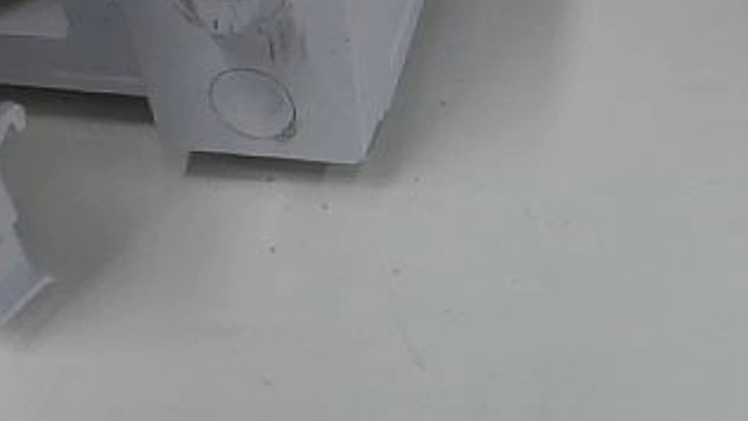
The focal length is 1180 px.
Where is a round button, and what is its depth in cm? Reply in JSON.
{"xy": [252, 102], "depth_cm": 50.8}
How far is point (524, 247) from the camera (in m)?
0.52
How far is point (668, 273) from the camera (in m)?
0.51
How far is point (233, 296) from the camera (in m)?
0.50
